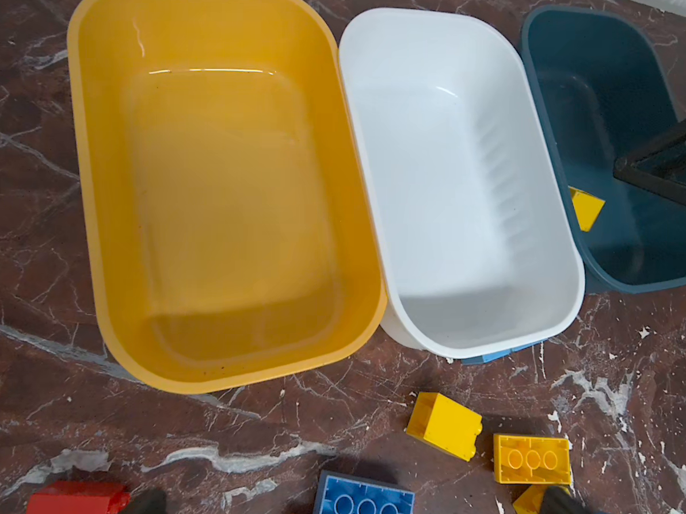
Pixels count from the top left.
### Which way should a virtual pan shift the view, left or right, so that the white tub seen at (475, 238) drifts toward the centre?
right

### Between the yellow tub seen at (240, 288) and the image centre, which has the larger pixel x-coordinate, the object or the centre?
the centre

